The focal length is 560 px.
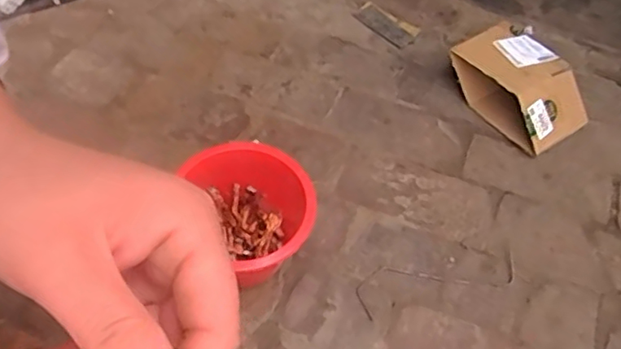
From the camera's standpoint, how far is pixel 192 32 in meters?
1.075

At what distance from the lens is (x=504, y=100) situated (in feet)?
3.053

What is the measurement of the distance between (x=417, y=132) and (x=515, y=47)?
22.9cm

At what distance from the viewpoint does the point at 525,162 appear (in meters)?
0.918

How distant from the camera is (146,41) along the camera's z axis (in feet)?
3.434

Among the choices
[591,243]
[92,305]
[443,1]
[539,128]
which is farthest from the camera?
[443,1]

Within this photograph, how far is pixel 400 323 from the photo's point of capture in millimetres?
741

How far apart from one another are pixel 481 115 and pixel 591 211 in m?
0.235

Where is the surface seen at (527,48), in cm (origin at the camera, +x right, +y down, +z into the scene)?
(37.8, -21.9, 98.0)

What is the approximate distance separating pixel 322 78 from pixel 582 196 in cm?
47.4

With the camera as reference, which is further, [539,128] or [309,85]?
[309,85]

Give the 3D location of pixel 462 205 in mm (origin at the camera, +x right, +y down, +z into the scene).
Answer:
(234, 48, 866)

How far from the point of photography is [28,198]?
6.89 inches

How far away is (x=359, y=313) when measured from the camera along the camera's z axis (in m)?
0.747

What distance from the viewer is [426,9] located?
1181 millimetres

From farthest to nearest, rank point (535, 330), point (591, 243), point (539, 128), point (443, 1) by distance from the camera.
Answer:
1. point (443, 1)
2. point (539, 128)
3. point (591, 243)
4. point (535, 330)

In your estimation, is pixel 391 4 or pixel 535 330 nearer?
pixel 535 330

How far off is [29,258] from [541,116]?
883mm

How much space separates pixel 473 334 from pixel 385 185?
0.856ft

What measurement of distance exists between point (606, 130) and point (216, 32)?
0.723 metres

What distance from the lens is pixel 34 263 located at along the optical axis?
0.552 ft

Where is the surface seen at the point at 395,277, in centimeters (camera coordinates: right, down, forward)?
(11.8, 14.3, 77.9)

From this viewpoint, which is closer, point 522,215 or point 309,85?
point 522,215
